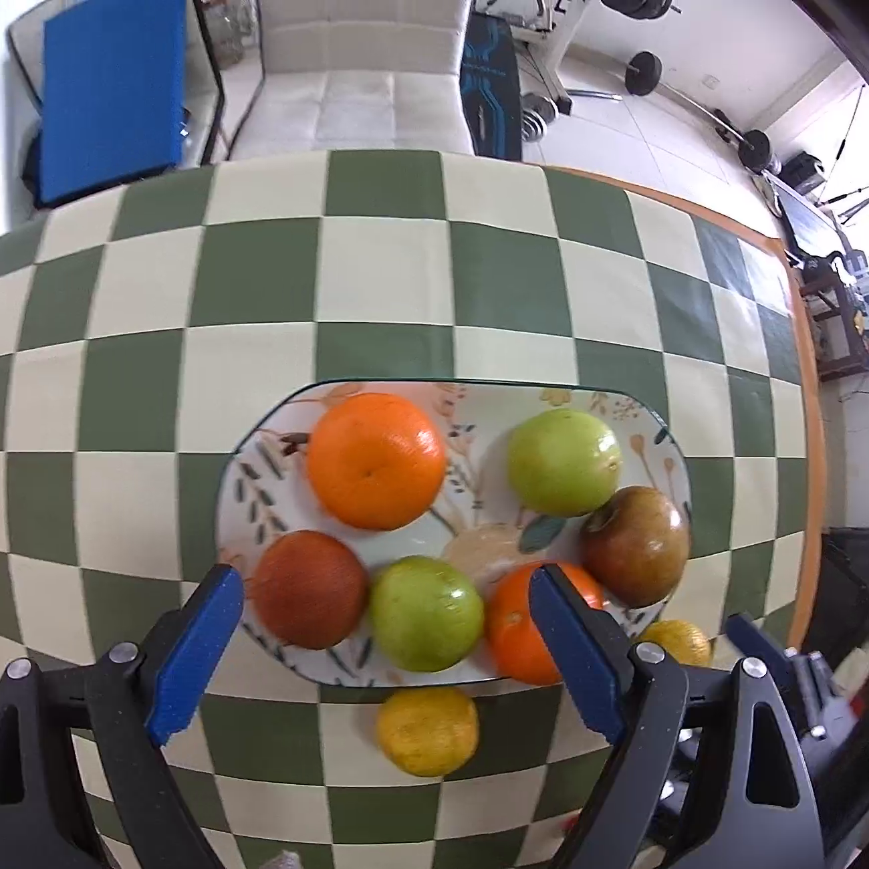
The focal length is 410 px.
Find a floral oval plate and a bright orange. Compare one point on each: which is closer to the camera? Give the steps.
Floral oval plate: pixel (478, 526), depth ≈ 21.4 cm
Bright orange: pixel (378, 454), depth ≈ 16.2 cm
Depths: 16.2 < 21.4
Closer: bright orange
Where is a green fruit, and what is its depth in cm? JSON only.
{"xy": [426, 611], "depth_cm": 16.1}
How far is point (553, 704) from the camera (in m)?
0.219
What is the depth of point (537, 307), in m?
0.230
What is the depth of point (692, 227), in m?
0.246
